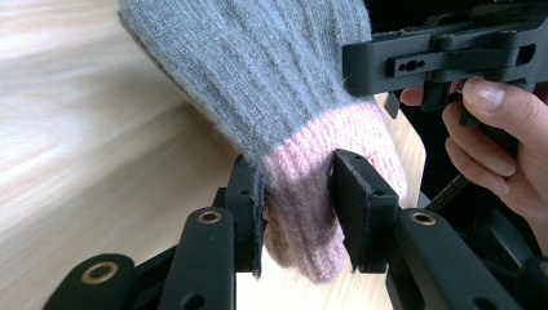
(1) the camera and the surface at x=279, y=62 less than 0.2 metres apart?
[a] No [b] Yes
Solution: [b] Yes
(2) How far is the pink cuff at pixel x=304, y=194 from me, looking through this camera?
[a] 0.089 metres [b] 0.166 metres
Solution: [a] 0.089 metres
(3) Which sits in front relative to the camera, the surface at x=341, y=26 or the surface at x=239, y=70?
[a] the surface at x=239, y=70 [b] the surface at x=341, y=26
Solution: [a] the surface at x=239, y=70
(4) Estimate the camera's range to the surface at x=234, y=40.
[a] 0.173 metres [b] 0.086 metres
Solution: [b] 0.086 metres
